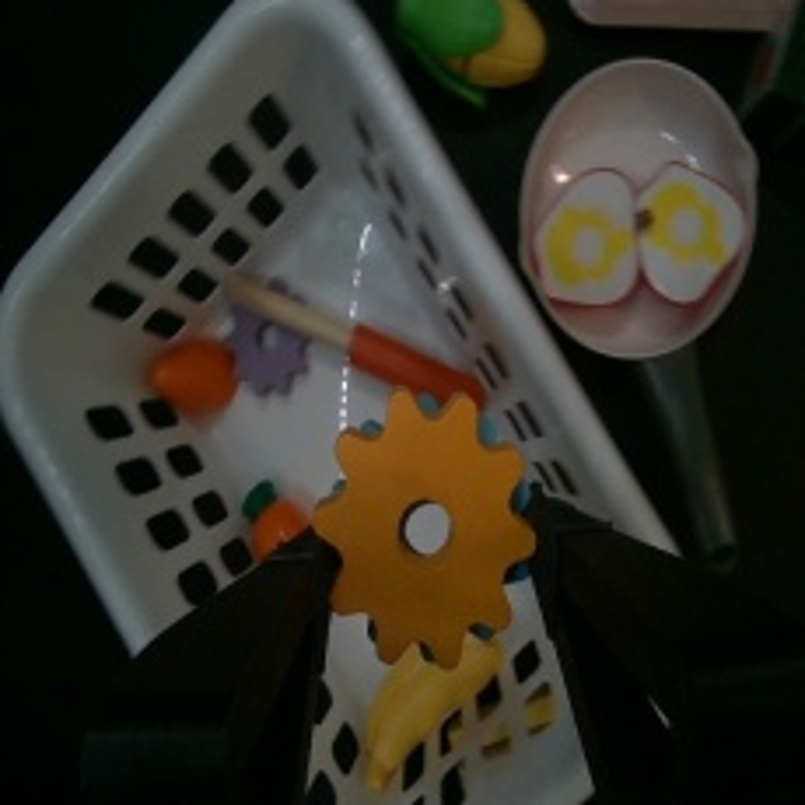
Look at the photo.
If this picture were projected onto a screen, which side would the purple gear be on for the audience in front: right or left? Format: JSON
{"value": "left"}
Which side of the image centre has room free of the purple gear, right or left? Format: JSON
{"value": "right"}
